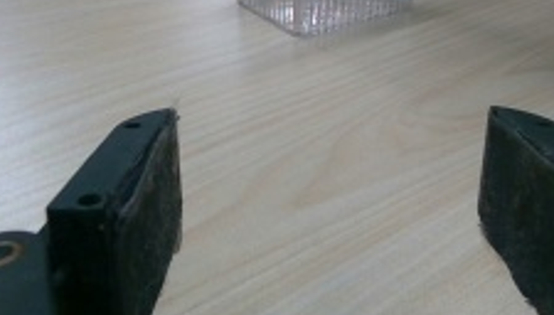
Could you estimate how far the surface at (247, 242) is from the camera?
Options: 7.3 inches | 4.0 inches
7.3 inches
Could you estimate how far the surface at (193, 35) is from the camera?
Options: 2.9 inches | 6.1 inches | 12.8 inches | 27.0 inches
12.8 inches
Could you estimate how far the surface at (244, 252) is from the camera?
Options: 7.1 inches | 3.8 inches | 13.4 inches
7.1 inches
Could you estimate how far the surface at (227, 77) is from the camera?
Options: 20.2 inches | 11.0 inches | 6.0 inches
11.0 inches
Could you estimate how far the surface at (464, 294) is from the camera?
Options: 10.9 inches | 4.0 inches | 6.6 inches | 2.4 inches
6.6 inches
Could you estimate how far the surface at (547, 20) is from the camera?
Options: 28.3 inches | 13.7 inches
13.7 inches
